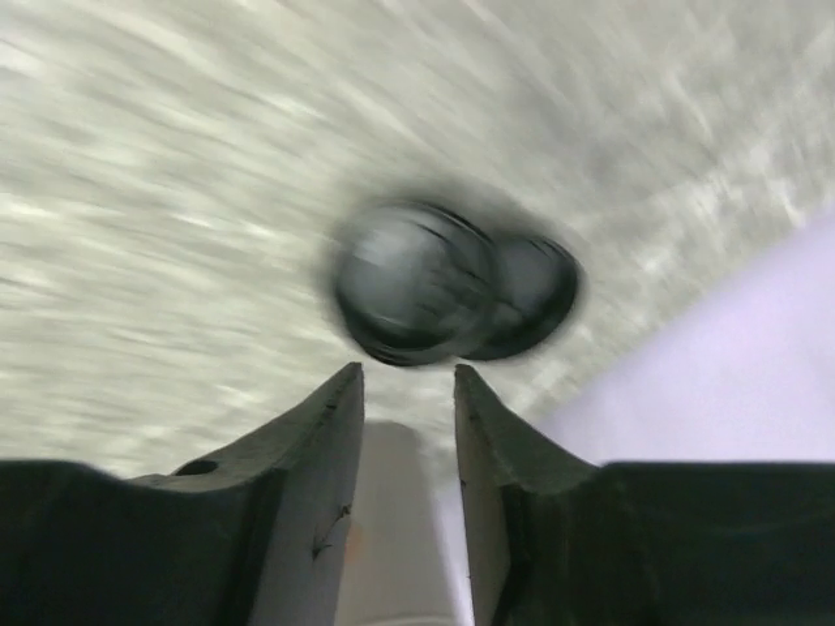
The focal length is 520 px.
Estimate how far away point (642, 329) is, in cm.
37.2
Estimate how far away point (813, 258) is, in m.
0.352
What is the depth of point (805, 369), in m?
0.334
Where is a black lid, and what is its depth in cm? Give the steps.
Pixel: (415, 281)
Endpoints: (403, 366), (427, 205)
Size in pixels = sqrt((427 - 403)^2 + (366 - 205)^2) = 163 px
Actual size ≈ 8.7 cm
Depth = focal length * actual size / size in pixels = 520 * 8.7 / 163 = 27.8 cm
